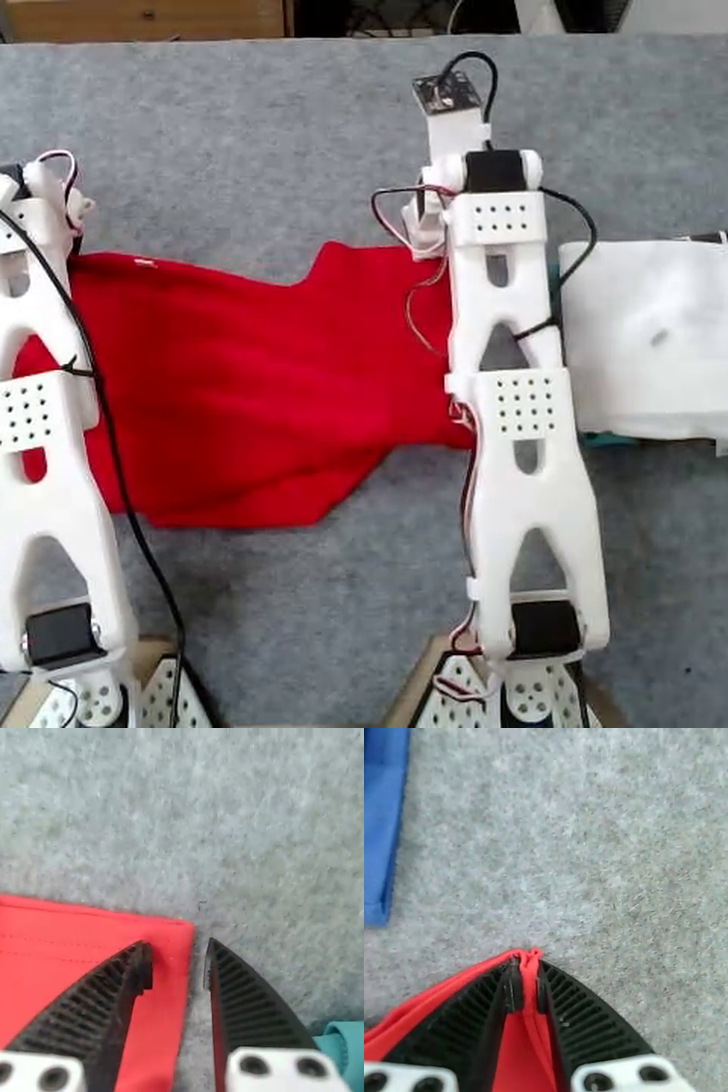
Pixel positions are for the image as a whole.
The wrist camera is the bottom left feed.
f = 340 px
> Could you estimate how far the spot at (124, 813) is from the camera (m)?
Around 0.122 metres.
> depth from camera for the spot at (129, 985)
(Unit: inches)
Around 4.3 inches.
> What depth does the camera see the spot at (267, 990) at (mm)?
Around 102 millimetres.
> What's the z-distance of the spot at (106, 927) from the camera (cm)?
Around 12.8 centimetres.
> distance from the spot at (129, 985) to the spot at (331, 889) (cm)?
Around 8.2 centimetres.
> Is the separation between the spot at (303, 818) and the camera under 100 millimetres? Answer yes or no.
No.
